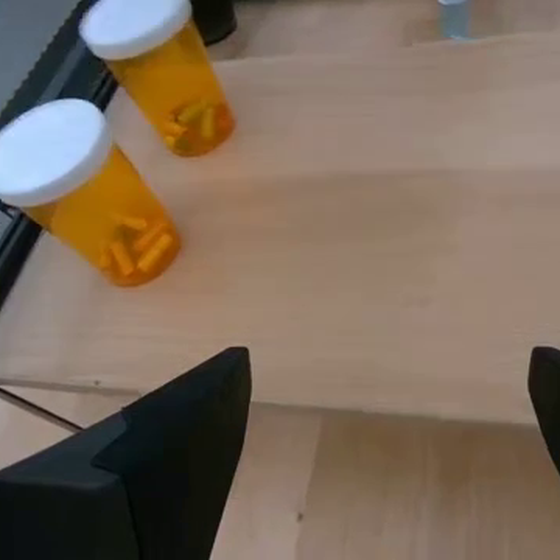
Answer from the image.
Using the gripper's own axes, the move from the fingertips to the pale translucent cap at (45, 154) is 4.4 inches left, 1.5 inches up and 3.1 inches forward.
